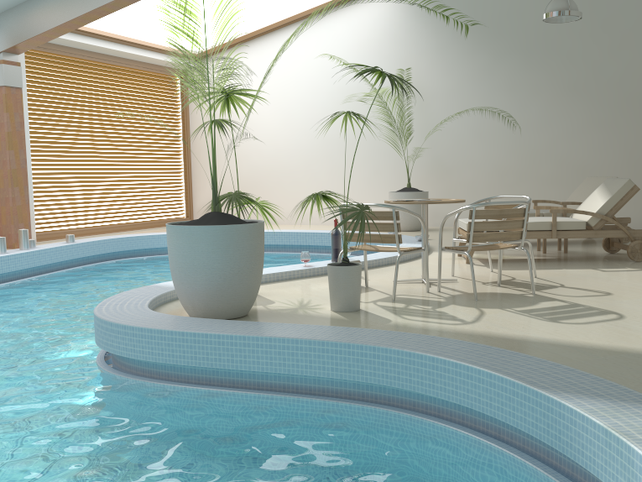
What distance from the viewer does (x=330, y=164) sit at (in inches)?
542

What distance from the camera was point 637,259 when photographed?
754cm

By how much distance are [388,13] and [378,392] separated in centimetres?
1030

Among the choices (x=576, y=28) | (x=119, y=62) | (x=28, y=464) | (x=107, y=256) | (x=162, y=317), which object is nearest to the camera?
(x=28, y=464)

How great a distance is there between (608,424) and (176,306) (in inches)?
145

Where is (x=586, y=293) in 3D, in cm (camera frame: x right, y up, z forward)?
(207, -41, 571)

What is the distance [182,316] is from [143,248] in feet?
23.1

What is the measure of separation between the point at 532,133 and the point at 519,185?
2.90 feet

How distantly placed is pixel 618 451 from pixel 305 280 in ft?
14.9

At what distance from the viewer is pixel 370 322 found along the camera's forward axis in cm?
480

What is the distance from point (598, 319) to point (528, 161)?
7933 millimetres

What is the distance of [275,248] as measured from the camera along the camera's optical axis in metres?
11.8

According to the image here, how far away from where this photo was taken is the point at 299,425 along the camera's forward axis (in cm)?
364

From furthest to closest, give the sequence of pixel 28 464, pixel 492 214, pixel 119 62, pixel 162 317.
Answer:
pixel 119 62 → pixel 492 214 → pixel 162 317 → pixel 28 464

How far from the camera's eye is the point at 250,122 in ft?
47.2

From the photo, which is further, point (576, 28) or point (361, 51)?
point (361, 51)

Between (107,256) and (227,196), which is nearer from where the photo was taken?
(227,196)

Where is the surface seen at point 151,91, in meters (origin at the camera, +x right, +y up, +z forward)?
(-3.19, 2.82, 14.30)

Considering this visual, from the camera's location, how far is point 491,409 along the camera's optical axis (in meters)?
3.27

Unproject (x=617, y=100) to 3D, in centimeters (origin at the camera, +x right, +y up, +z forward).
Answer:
(469, 223, 1158)

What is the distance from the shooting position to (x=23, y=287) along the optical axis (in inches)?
337

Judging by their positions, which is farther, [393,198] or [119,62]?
[119,62]

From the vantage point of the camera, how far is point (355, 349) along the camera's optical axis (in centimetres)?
389
